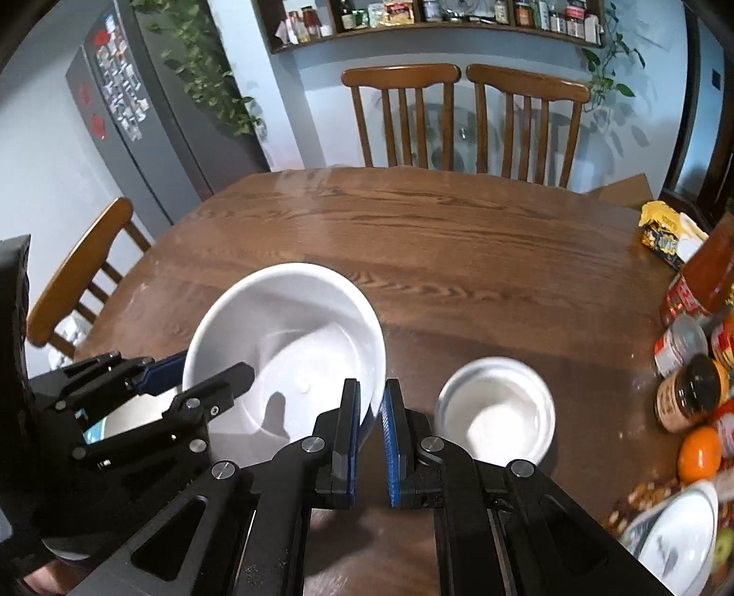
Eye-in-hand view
Checking: how far is the spot at x=259, y=364 from my camera right now? A rough figure will do. Reply in plain English.
Its depth is about 174 mm.
How far is the spot at x=376, y=157 from the spot at x=461, y=126? A rough figure will do. Reply in plain English.
~422 mm
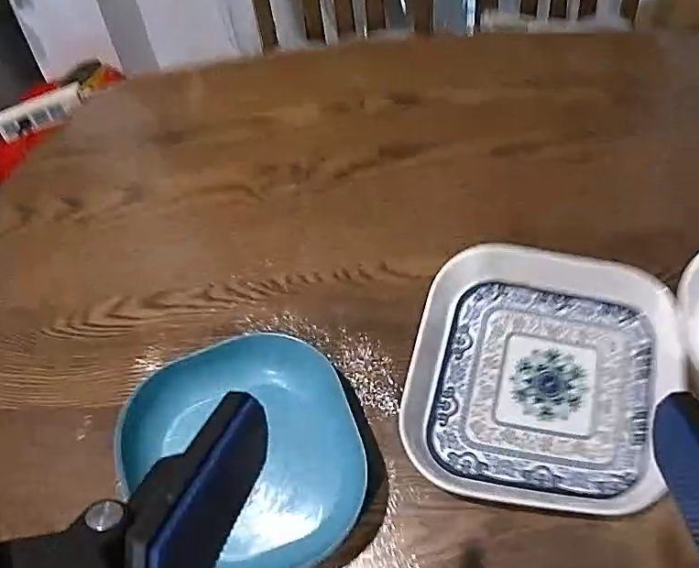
Checking: how far is the spot at x=177, y=220 from my camera right now? A rough figure will do. Reply in plain English.
Its depth is about 400 mm.
How far is the spot at x=443, y=438 from the spot at x=177, y=220? A rough figure will do. Reply in plain English.
~244 mm
